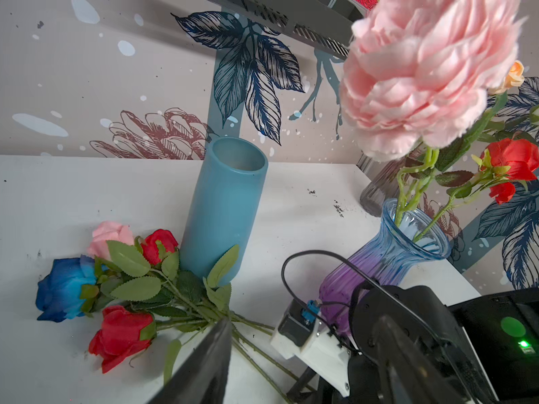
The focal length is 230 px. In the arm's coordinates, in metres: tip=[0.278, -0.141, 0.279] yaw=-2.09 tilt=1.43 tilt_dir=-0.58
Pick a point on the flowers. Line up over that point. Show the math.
Flowers: at (135, 279)
Going straight down, the gripper lands: below the image
Error right in the image ≈ -0.139 m
Error up in the image ≈ 0.132 m
Image right, in the arm's axes = (cos(yaw), sin(yaw)) = (cos(-2.09), sin(-2.09)) = (-0.496, -0.868)
Image up, in the arm's axes = (-sin(yaw), cos(yaw)) = (0.868, -0.496)
Move = error right × image right + error up × image up = -0.139 × (-0.496, -0.868) + 0.132 × (0.868, -0.496) = (0.184, 0.055) m
Goal = tip + move = (0.278, -0.141) + (0.184, 0.055) = (0.462, -0.086) m
Length of the move = √(0.184² + 0.055²) = 0.192 m
Lined up before moving (within 0.02 m)? 0.192 ≥ 0.02, so no
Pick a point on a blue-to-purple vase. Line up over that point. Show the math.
Blue-to-purple vase: at (384, 258)
Going straight down, the gripper lands: below the image
Error right in the image ≈ 0.166 m
Error up in the image ≈ 0.164 m
Image right, in the arm's axes = (cos(yaw), sin(yaw)) = (cos(-2.09), sin(-2.09)) = (-0.496, -0.868)
Image up, in the arm's axes = (-sin(yaw), cos(yaw)) = (0.868, -0.496)
Move = error right × image right + error up × image up = 0.166 × (-0.496, -0.868) + 0.164 × (0.868, -0.496) = (0.060, -0.225) m
Goal = tip + move = (0.278, -0.141) + (0.060, -0.225) = (0.338, -0.366) m
Length of the move = √(0.060² + (-0.225)²) = 0.233 m
Lined up before moving (within 0.02 m)? 0.233 ≥ 0.02, so no
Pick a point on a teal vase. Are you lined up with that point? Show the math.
Teal vase: at (222, 209)
Going straight down, the gripper lands: below the image
Error right in the image ≈ -0.059 m
Error up in the image ≈ 0.168 m
Image right, in the arm's axes = (cos(yaw), sin(yaw)) = (cos(-2.09), sin(-2.09)) = (-0.496, -0.868)
Image up, in the arm's axes = (-sin(yaw), cos(yaw)) = (0.868, -0.496)
Move = error right × image right + error up × image up = -0.059 × (-0.496, -0.868) + 0.168 × (0.868, -0.496) = (0.175, -0.032) m
Goal = tip + move = (0.278, -0.141) + (0.175, -0.032) = (0.453, -0.173) m
Length of the move = √(0.175² + (-0.032)²) = 0.178 m
Lined up (within 0.02 m)? 0.178 ≥ 0.02, so no
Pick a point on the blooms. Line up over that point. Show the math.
Blooms: at (121, 332)
Going straight down, the gripper lands: below the image
Error right in the image ≈ -0.123 m
Error up in the image ≈ 0.077 m
Image right, in the arm's axes = (cos(yaw), sin(yaw)) = (cos(-2.09), sin(-2.09)) = (-0.496, -0.868)
Image up, in the arm's axes = (-sin(yaw), cos(yaw)) = (0.868, -0.496)
Move = error right × image right + error up × image up = -0.123 × (-0.496, -0.868) + 0.077 × (0.868, -0.496) = (0.128, 0.069) m
Goal = tip + move = (0.278, -0.141) + (0.128, 0.069) = (0.406, -0.072) m
Length of the move = √(0.128² + 0.069²) = 0.145 m
Lined up before moving (within 0.02 m)? 0.145 ≥ 0.02, so no
